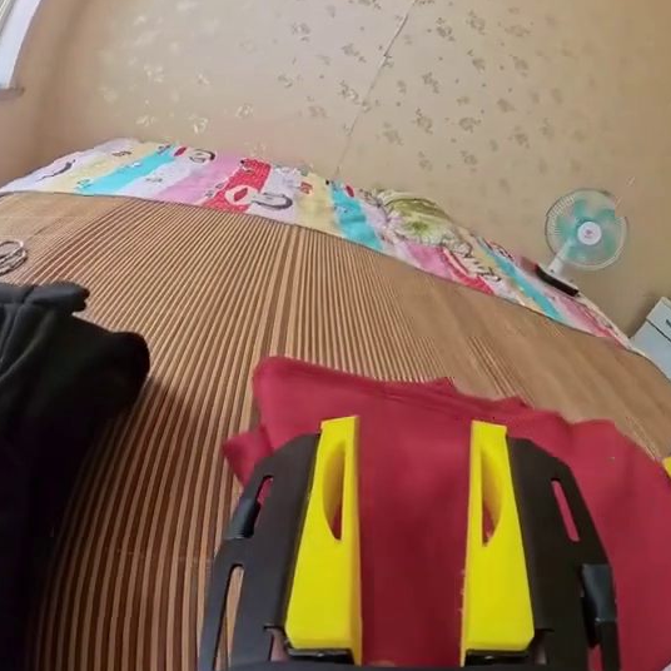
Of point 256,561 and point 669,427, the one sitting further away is point 669,427.
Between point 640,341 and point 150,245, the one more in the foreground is point 150,245.
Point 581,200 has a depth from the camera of 47.5 inches.
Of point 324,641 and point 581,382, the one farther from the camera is point 581,382.
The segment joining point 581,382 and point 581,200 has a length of 40.8 inches.
